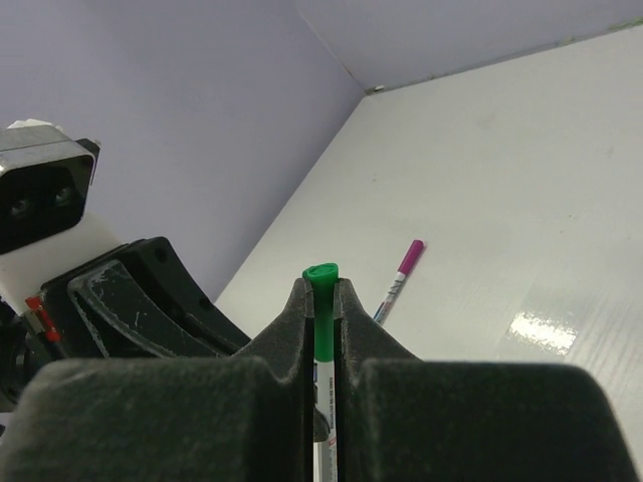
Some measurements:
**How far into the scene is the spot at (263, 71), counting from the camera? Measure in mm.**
744 mm

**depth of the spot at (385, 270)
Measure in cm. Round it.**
46 cm

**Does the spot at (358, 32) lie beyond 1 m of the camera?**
No

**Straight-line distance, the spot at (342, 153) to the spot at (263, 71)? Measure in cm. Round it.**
22 cm

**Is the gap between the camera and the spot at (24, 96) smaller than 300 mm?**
No

